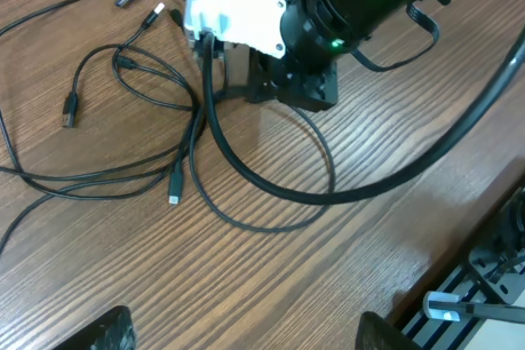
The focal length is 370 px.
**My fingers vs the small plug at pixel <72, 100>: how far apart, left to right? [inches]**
left by 6.6

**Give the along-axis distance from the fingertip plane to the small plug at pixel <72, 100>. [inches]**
11.0

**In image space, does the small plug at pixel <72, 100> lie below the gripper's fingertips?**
no

